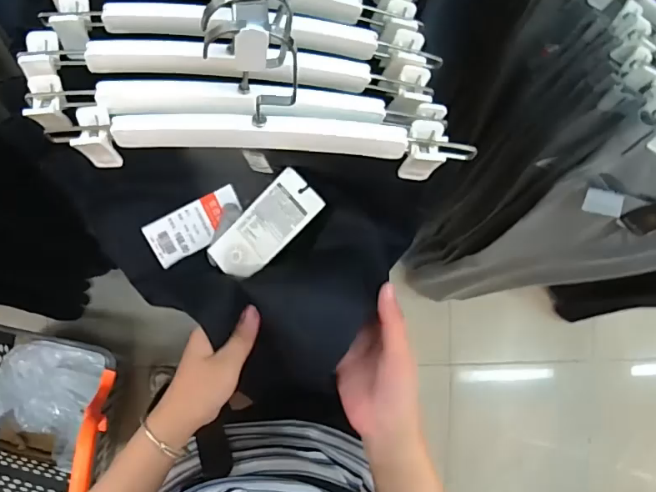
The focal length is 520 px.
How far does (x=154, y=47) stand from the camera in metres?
0.316

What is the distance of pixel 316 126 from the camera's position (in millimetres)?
332

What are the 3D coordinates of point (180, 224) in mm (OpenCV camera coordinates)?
(-132, -20, 450)

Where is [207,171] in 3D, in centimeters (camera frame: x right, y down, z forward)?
(-9.6, -6.2, 41.6)

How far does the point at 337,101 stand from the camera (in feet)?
1.164

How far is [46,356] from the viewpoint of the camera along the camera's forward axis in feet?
3.881

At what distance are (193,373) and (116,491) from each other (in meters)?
0.119

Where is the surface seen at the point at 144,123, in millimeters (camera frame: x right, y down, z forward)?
(-116, -84, 319)

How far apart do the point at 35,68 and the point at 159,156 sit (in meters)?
0.120

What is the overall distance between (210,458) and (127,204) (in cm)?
24.2

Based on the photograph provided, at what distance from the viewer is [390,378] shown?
15.24 inches

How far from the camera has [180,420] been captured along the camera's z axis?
368mm

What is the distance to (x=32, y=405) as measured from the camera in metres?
1.160

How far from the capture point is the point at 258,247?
44.0cm

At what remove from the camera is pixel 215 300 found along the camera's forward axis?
14.67 inches
